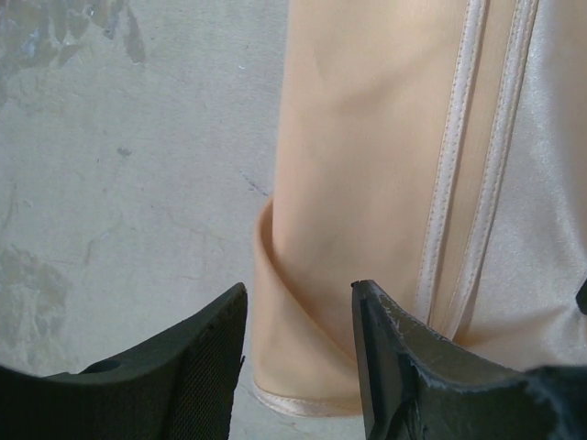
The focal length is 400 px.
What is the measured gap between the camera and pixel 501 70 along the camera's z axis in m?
0.15

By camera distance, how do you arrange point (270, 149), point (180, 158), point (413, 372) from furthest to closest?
point (180, 158)
point (270, 149)
point (413, 372)

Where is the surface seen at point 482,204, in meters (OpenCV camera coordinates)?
(0.078, -0.006, 0.155)

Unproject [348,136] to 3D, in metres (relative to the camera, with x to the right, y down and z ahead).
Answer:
(0.025, -0.038, 0.179)

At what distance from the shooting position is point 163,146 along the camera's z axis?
231 mm

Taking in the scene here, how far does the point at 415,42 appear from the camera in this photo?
0.542ft

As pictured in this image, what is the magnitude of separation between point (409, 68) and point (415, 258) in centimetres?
8.3

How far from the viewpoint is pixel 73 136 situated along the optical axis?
261mm

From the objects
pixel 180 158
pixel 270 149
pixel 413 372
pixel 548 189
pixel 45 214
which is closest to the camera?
pixel 413 372

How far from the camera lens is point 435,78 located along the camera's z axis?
163 mm

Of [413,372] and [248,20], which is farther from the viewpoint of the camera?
[248,20]

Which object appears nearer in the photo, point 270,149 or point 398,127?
point 398,127

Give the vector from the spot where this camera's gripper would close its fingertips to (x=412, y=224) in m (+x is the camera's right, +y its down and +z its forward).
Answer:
(0.048, -0.025, 0.022)

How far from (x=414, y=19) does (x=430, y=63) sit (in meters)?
0.02

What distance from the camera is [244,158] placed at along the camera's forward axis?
20.9 cm

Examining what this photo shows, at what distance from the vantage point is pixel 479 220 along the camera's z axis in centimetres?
15.6

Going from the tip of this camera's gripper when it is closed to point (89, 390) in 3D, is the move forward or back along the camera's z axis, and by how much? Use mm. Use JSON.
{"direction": "back", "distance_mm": 98}

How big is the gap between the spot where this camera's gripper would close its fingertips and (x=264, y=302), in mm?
53

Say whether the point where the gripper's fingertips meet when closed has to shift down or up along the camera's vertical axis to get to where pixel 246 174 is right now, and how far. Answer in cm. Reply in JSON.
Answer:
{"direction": "up", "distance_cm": 5.0}

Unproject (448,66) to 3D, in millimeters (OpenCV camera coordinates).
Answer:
(65, -64, 160)

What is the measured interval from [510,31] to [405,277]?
0.354ft

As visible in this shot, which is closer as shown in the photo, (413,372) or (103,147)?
(413,372)

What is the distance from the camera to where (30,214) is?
281 millimetres

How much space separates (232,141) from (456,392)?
186 mm

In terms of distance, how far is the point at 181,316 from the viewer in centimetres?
23.1

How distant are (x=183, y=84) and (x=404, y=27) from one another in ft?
0.40

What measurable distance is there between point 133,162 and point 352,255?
14.4 centimetres
